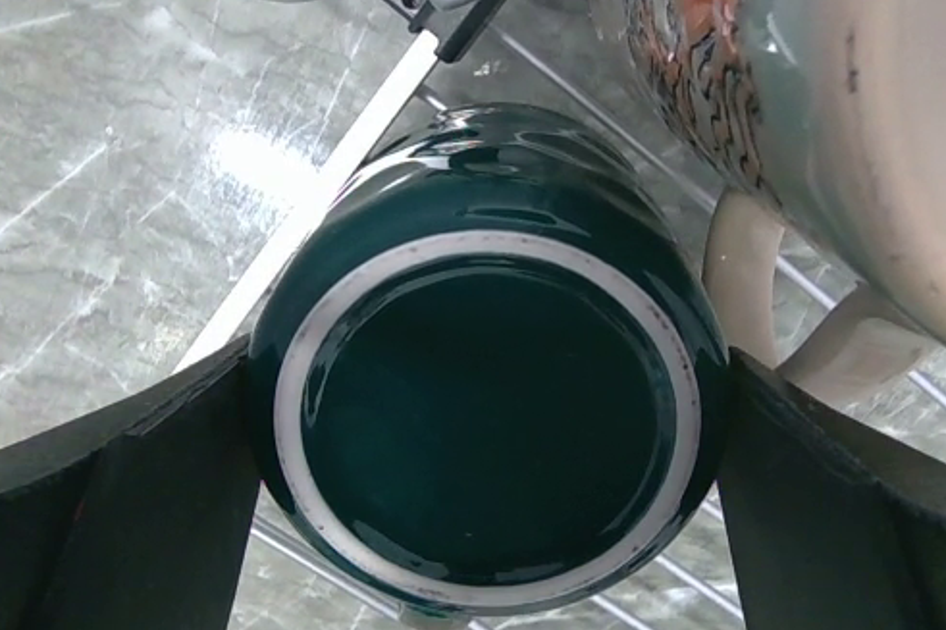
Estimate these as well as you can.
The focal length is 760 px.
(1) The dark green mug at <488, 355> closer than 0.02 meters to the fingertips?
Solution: No
